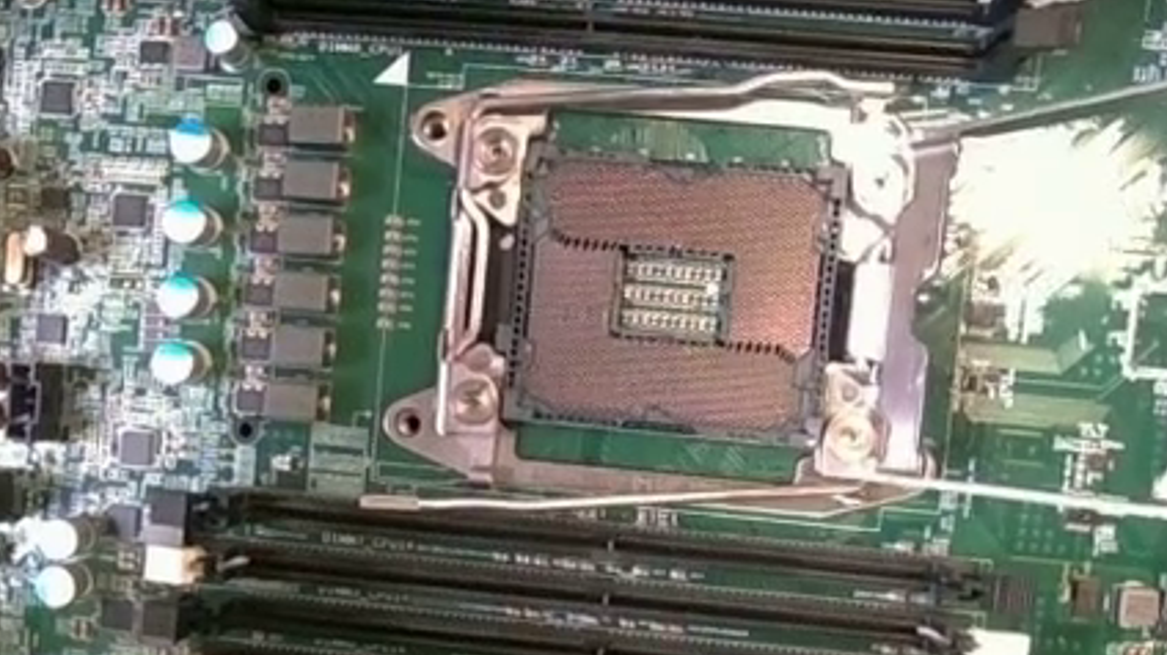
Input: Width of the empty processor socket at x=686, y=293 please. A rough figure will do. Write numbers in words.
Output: Six centimetres
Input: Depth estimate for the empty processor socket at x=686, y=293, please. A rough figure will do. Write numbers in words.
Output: Twenty centimetres
